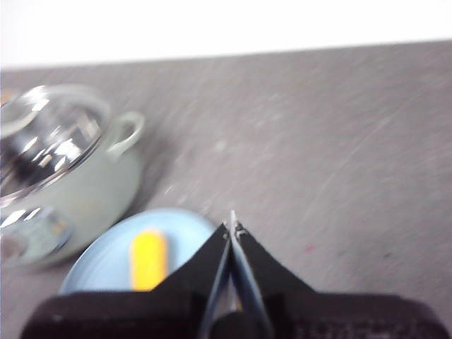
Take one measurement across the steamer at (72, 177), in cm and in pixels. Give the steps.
Real size ≈ 25.3 cm
Endpoints: (72, 84), (72, 254)
Size in pixels = 254 - 84 = 170 px
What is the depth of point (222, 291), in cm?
10.3
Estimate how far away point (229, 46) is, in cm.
77.7
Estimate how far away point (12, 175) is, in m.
0.490
